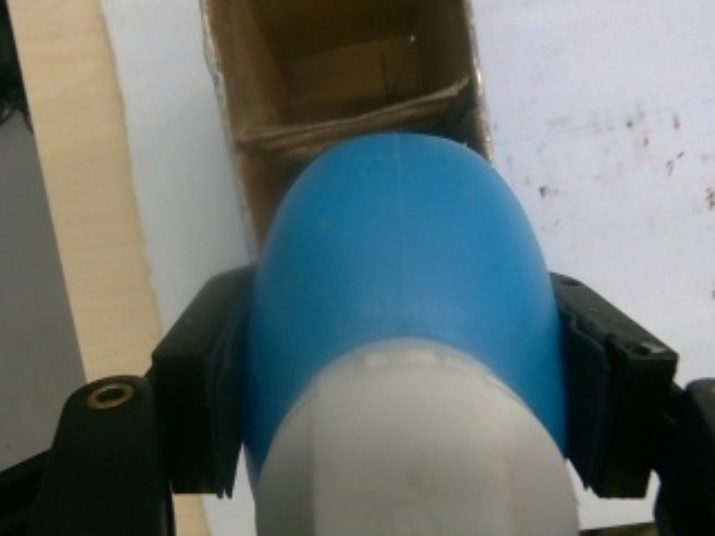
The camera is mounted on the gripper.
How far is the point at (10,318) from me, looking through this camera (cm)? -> 110.3 cm
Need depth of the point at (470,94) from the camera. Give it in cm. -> 19.6 cm
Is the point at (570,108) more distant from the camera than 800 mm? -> No
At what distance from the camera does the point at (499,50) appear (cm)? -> 35.3 cm
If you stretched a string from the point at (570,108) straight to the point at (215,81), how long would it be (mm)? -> 264 mm
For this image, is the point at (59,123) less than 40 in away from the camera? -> Yes
